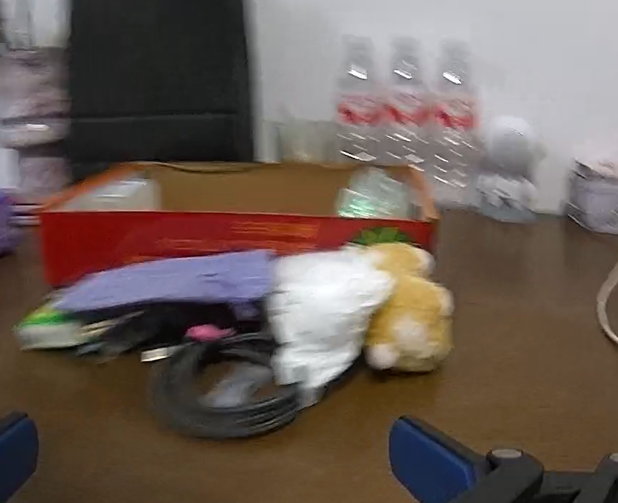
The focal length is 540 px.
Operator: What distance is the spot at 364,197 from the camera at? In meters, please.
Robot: 0.552 m
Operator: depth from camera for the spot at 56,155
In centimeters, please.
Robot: 73.3 cm
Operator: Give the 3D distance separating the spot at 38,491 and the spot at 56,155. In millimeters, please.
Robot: 634 mm
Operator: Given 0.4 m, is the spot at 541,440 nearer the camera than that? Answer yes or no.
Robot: Yes
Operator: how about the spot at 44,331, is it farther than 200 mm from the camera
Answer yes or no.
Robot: Yes
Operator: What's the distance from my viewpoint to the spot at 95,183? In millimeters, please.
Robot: 525 mm
